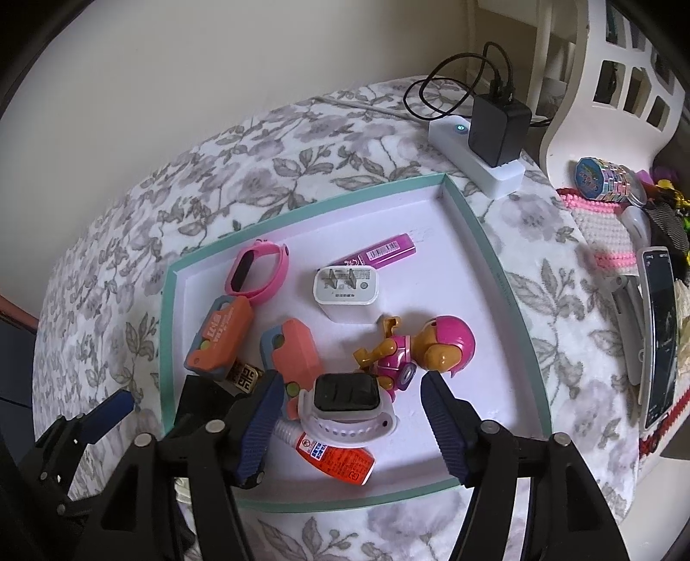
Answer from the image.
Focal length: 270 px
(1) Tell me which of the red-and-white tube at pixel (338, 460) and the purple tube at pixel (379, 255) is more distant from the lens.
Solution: the purple tube
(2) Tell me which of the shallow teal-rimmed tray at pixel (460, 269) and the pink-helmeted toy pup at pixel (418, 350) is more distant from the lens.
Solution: the shallow teal-rimmed tray
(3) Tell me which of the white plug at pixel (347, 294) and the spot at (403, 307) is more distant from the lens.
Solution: the spot at (403, 307)
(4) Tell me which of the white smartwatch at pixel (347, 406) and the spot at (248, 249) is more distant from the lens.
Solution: the spot at (248, 249)
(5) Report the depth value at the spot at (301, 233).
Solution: 24.1 cm
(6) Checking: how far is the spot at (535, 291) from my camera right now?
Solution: 18.6 cm
